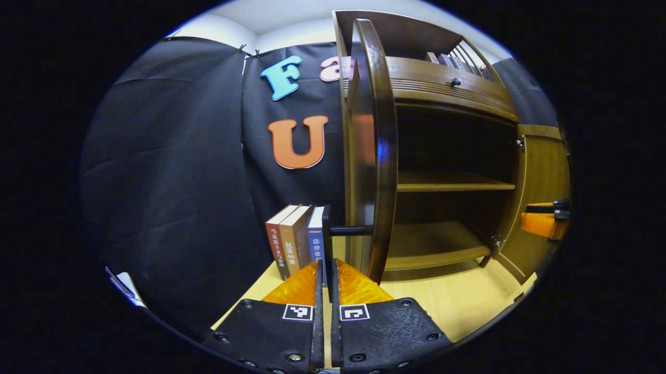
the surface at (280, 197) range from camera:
76.8 cm.
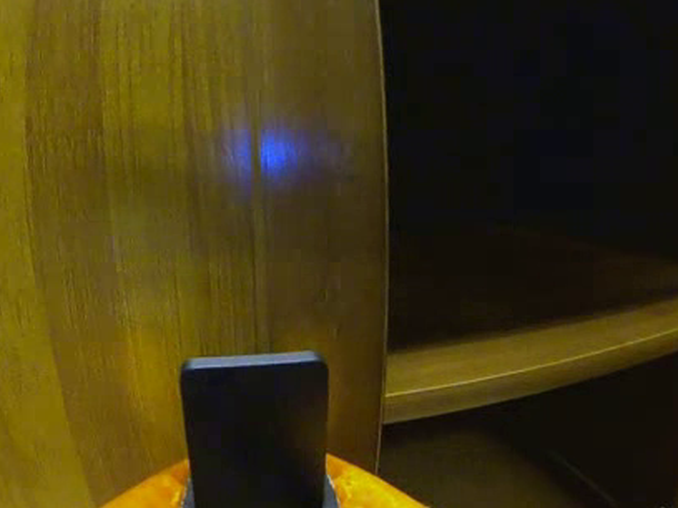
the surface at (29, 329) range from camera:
11.5 cm.
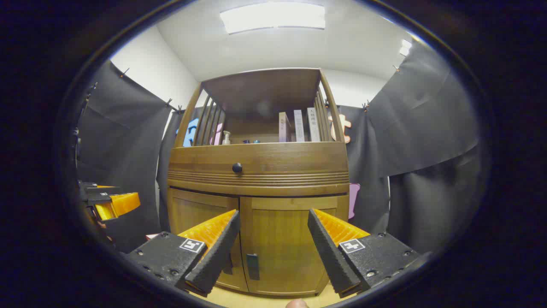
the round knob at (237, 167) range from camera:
32.2 cm.
